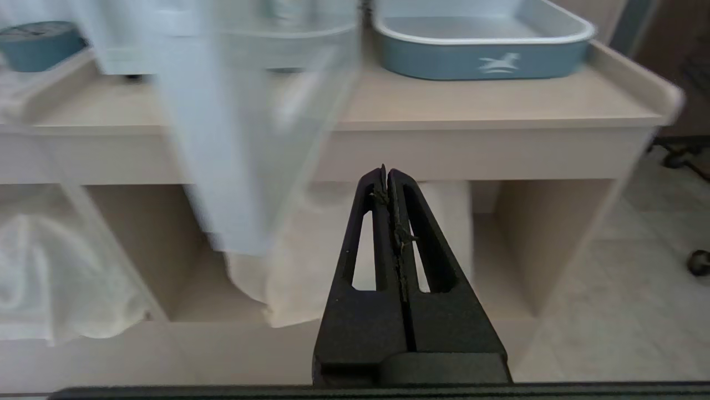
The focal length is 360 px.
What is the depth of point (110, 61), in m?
0.526
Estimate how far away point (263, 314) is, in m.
0.797
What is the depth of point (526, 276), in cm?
83.2
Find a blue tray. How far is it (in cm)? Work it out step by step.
Position in the image: (482, 53)
Opposite edges: (378, 40), (591, 40)
Span in the image = 591 - 378 = 213 px
Actual span ~ 31.5 cm
Depth = focal length * actual span / span in the image = 360 * 31.5 / 213 = 53.2 cm
